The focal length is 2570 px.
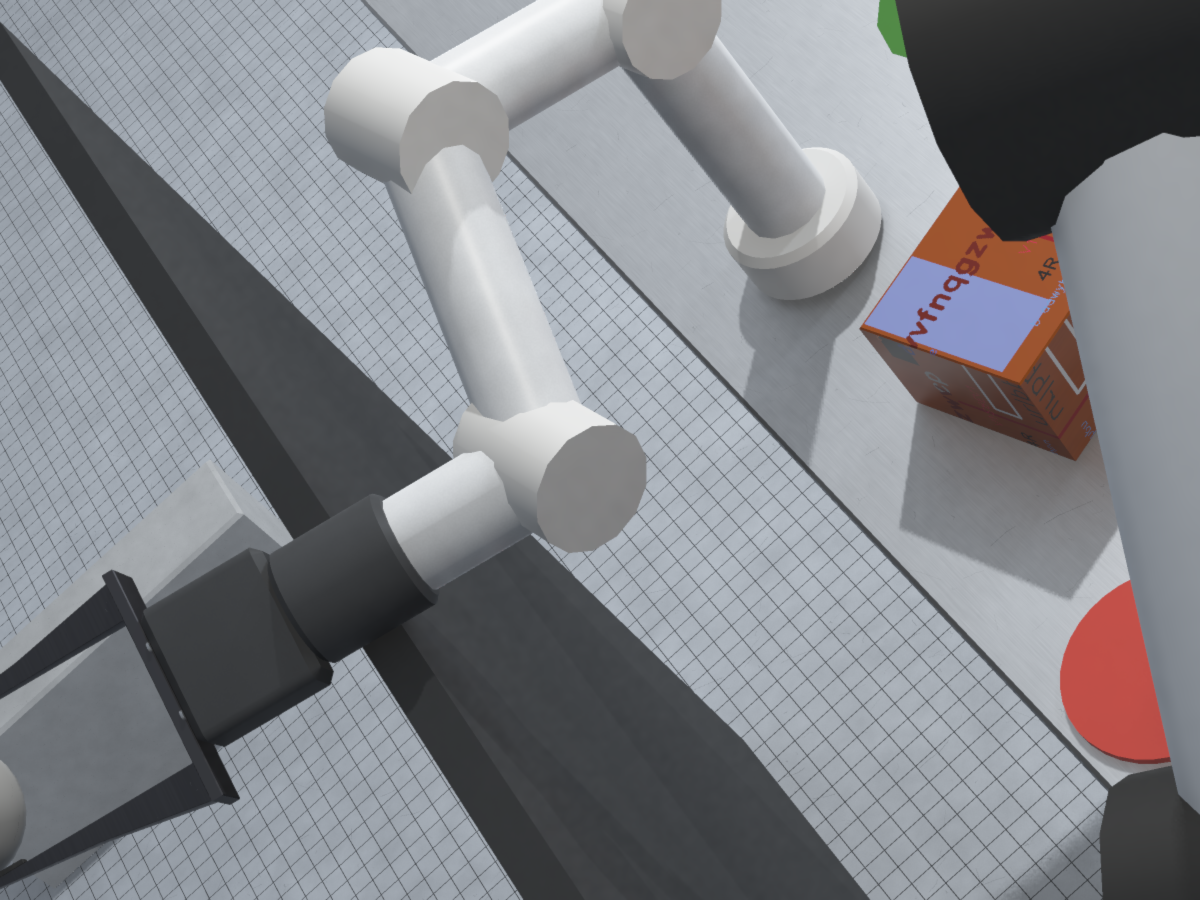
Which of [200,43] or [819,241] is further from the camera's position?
[200,43]

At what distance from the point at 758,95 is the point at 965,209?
4.88 inches

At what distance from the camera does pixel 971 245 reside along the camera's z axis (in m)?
1.174

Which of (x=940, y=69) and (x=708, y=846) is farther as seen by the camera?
(x=708, y=846)

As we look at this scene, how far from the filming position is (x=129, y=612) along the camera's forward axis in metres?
1.117

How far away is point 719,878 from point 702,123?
16.23 inches

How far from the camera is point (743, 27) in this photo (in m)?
1.452

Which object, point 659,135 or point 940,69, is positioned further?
point 659,135

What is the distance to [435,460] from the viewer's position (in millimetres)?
1827

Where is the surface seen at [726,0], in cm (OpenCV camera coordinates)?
(7.2, -25.7, 147.3)

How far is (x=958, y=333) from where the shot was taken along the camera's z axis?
114.9 cm

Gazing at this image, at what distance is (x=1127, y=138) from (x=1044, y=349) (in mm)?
463

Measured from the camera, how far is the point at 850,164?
1.294m

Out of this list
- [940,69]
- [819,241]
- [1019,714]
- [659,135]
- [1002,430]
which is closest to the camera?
[940,69]

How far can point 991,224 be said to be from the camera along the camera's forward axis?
69.2cm

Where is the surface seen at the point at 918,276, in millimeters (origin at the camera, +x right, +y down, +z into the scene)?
(146, -80, 1181)

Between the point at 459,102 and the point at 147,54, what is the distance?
243.2 centimetres

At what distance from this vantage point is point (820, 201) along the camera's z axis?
1.284 m

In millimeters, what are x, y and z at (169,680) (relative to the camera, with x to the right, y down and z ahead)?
(-185, 99, 1108)

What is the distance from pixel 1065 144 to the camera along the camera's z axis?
2.180ft

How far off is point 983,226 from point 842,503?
14.7cm

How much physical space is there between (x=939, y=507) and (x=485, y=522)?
0.226 m

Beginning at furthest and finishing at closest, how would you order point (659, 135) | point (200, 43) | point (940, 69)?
point (200, 43) > point (659, 135) > point (940, 69)
